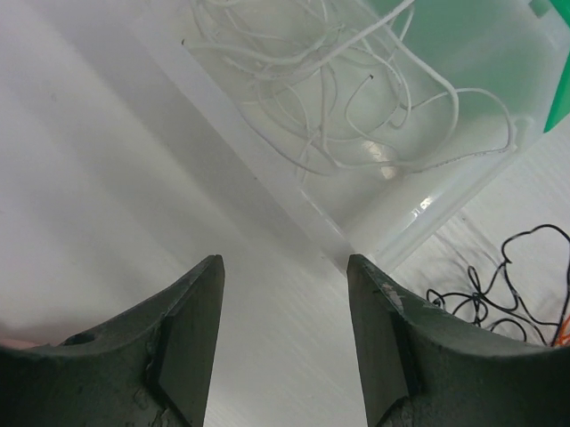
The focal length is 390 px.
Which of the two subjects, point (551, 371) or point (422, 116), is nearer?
point (551, 371)

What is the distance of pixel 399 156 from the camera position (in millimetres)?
212

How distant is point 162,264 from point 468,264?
174mm

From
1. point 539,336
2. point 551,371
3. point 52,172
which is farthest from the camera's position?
point 539,336

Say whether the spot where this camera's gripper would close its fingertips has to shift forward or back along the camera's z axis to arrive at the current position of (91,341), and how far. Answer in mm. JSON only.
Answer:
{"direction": "back", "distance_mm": 78}

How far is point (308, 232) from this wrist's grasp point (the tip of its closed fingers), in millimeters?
66

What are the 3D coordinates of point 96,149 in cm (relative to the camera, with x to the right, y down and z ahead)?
(-9.9, -3.4, 20.3)

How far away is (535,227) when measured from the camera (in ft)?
0.732

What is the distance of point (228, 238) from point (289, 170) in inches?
1.97

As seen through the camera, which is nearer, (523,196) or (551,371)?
(551,371)

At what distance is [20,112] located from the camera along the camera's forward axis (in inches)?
7.85

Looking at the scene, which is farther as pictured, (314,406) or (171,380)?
(314,406)

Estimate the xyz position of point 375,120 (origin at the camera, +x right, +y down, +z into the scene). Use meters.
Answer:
(0.049, -0.051, 0.209)

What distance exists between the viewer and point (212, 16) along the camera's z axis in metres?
0.199

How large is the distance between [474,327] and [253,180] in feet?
0.482

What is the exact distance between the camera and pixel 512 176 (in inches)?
8.67

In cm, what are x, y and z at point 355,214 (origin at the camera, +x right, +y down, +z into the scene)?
(3.9, 0.1, 21.3)

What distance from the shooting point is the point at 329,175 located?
0.691 ft

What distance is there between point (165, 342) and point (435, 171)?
0.588ft

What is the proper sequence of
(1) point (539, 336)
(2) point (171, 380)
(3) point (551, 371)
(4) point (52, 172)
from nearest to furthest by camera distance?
(3) point (551, 371) < (2) point (171, 380) < (4) point (52, 172) < (1) point (539, 336)

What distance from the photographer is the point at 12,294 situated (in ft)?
0.671

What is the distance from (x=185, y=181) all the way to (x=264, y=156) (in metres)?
0.045

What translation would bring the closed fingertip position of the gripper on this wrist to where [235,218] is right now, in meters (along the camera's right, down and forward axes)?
(-0.027, -0.016, 0.061)

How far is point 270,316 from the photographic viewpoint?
21.5 centimetres

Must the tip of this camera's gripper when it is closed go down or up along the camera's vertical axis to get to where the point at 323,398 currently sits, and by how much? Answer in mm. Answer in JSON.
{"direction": "down", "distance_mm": 87}

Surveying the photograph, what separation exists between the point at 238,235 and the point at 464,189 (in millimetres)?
129

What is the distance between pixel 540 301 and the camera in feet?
0.741
